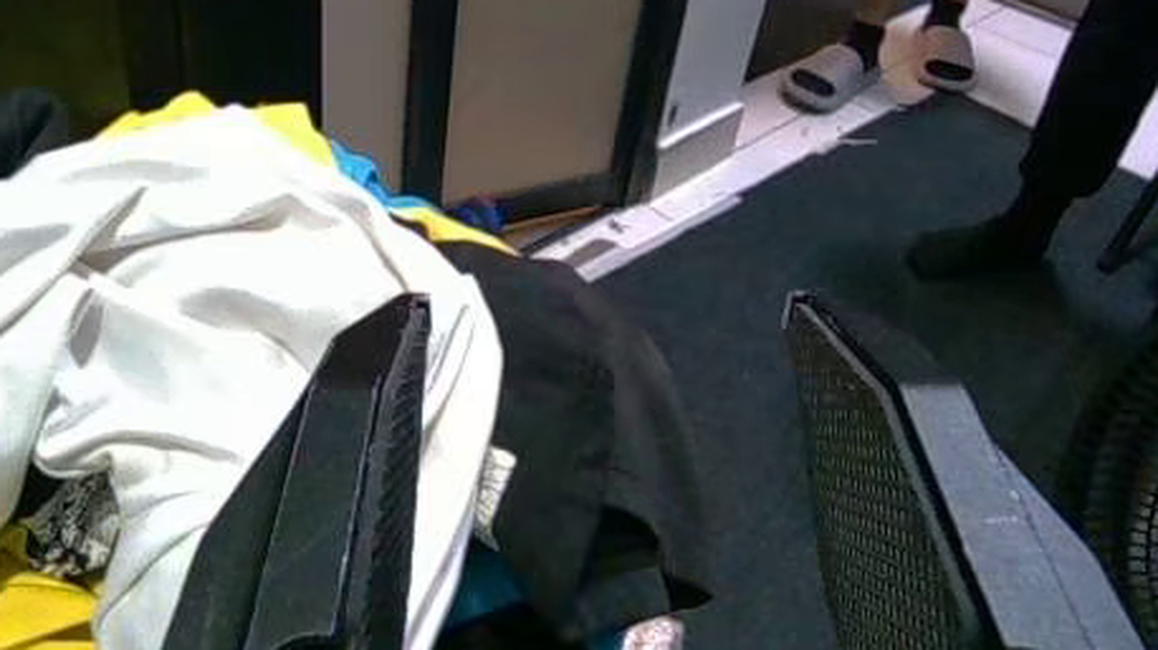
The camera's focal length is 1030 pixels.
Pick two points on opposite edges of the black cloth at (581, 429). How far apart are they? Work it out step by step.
Real size ≈ 12.3 cm
Opposite edges: (555, 263), (612, 628)
Apparent size = √((612 − 555)² + (628 − 263)²) = 369 px
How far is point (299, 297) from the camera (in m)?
0.28
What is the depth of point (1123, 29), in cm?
112.6
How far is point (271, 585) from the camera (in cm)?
7.3
